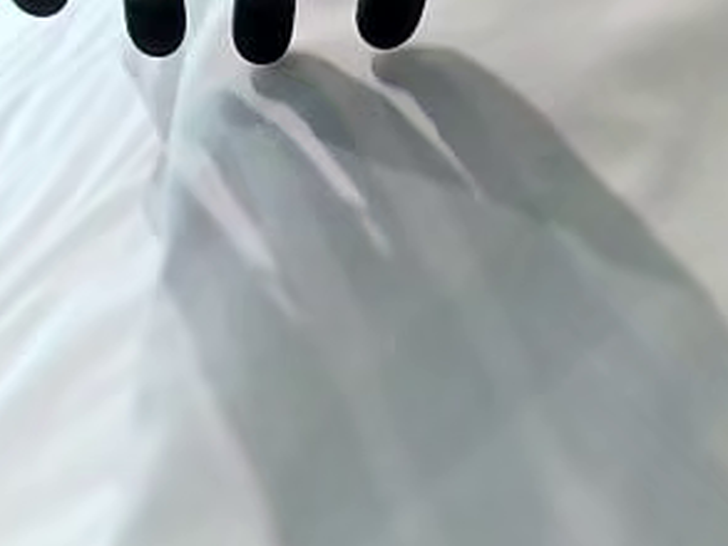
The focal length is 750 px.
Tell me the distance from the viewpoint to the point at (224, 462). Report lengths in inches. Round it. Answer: about 6 in
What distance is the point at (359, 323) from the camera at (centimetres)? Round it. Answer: about 15 cm
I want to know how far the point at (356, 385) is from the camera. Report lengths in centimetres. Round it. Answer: about 15 cm
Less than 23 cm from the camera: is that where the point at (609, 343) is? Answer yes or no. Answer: yes
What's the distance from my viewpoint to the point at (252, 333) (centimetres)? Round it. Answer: about 15 cm
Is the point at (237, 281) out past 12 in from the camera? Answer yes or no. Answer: no
